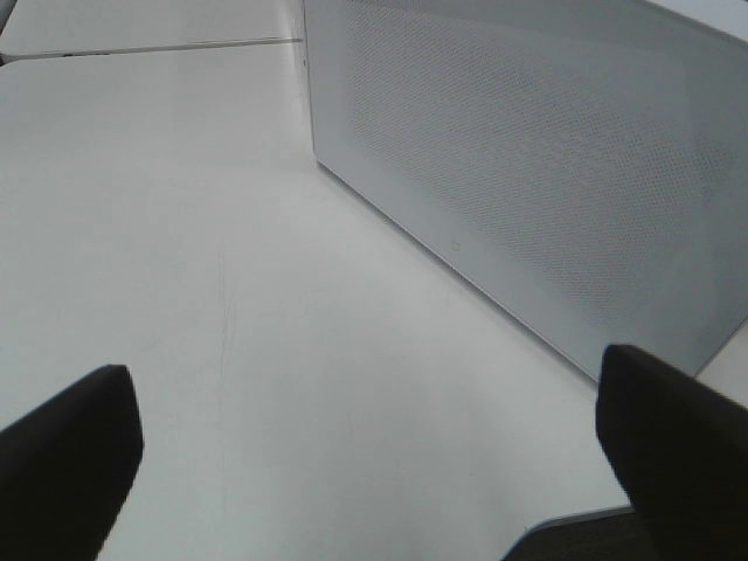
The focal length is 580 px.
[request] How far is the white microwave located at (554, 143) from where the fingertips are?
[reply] 9.4 inches
